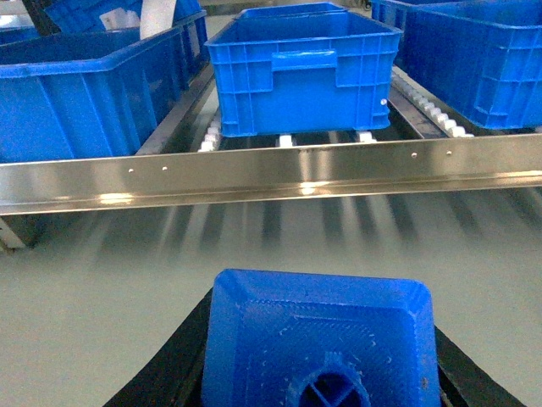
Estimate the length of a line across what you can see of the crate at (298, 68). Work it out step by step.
Actual size ≈ 29.7 cm
Opposite edges: (215, 73), (391, 63)
Size in pixels = √((391 - 215)² + (73 - 63)²) = 176 px
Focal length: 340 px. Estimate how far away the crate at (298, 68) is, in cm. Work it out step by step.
Depth = focal length × actual size / size in pixels = 340 × 29.7 / 176 = 57.4 cm
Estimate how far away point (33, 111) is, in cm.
52.5
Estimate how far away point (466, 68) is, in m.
0.641
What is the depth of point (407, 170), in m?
0.585
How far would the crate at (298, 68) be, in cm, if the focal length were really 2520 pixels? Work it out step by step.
Depth = focal length × actual size / size in pixels = 2520 × 29.7 / 176 = 425.2 cm
